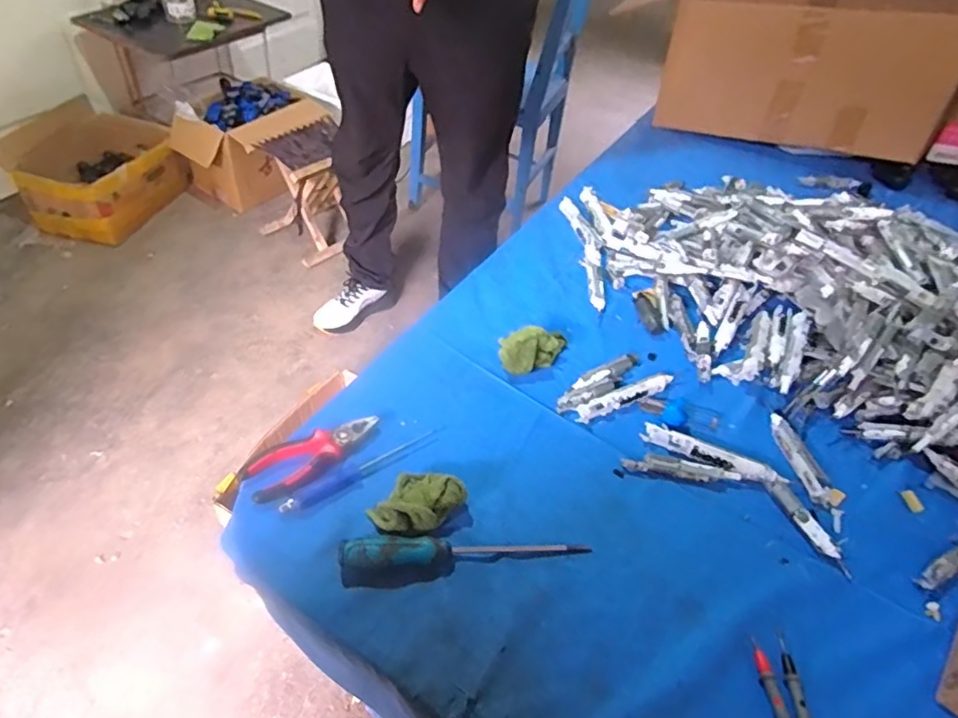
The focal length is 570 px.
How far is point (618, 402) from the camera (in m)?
0.686
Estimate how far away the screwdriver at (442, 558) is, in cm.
55.1
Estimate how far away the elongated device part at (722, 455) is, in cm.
64.5
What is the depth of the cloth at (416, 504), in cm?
57.9
